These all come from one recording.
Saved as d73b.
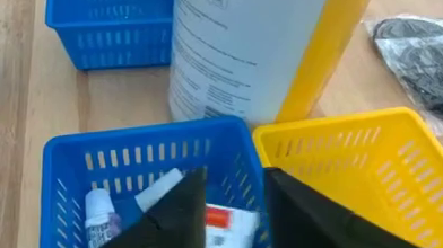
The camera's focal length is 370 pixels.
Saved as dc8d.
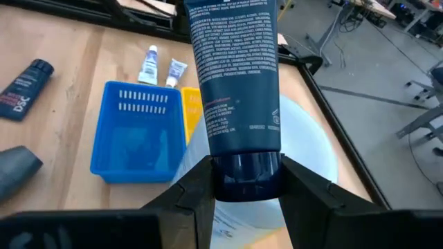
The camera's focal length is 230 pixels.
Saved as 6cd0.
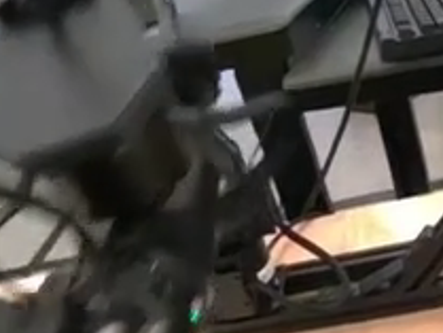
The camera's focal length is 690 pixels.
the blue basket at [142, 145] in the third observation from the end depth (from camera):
8.2 inches
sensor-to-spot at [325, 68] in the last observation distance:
35.1 inches
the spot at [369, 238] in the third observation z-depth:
24.5 inches
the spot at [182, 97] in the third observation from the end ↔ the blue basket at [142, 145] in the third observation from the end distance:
1.9 inches
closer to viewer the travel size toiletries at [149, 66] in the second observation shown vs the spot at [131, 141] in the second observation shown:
The spot at [131, 141] in the second observation shown
